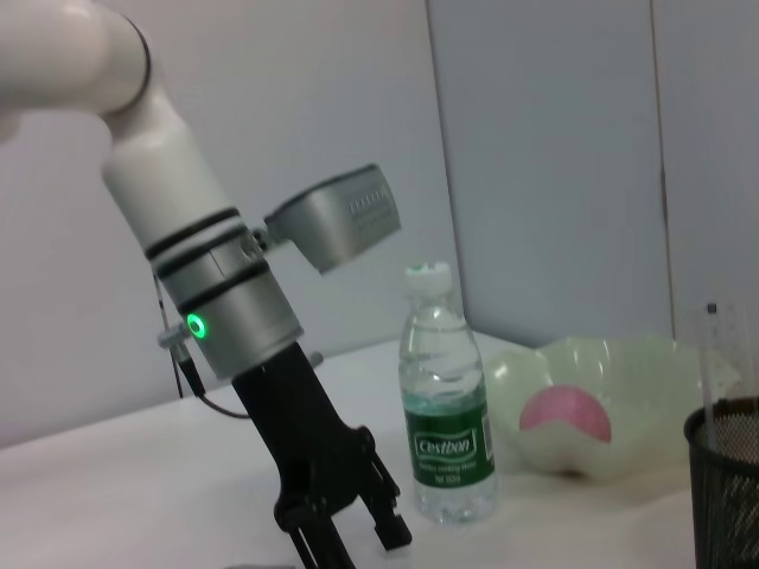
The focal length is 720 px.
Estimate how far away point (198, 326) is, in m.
0.39
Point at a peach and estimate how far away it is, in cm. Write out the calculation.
Pixel: (566, 416)
Endpoints: (526, 404), (607, 416)
Apparent size = √((607 − 526)² + (416 − 404)²) = 82 px
True size ≈ 6.0 cm
Depth = focal length × true size ÷ apparent size = 720 × 6.0 ÷ 82 = 52.7 cm
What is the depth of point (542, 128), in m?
0.78
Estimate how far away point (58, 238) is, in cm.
80.7
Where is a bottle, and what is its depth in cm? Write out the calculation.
Pixel: (448, 427)
Endpoints: (426, 263), (461, 523)
Apparent size = √((461 − 426)² + (523 − 263)²) = 262 px
True size ≈ 18.2 cm
Depth = focal length × true size ÷ apparent size = 720 × 18.2 ÷ 262 = 50.0 cm
